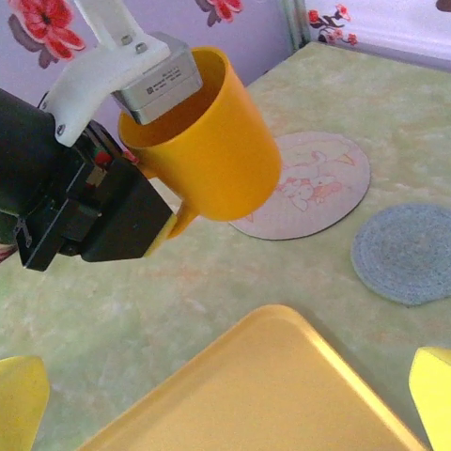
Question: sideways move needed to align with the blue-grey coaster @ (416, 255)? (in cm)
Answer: 17.2 right

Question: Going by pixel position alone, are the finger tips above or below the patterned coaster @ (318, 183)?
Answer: below

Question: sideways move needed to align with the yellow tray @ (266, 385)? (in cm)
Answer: 3.5 right

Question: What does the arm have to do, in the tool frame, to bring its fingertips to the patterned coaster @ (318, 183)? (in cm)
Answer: 11.0 right, then 6.1 down, then 33.6 forward

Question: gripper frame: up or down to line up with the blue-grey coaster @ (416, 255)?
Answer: down

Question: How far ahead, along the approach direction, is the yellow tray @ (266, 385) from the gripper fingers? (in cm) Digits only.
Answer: 14.9

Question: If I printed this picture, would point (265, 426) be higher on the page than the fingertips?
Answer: nope

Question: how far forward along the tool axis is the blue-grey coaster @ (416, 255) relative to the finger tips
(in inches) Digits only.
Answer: 8.4

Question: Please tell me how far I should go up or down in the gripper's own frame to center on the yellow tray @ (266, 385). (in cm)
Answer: 17.4 down

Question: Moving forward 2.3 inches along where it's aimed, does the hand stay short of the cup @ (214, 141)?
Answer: yep

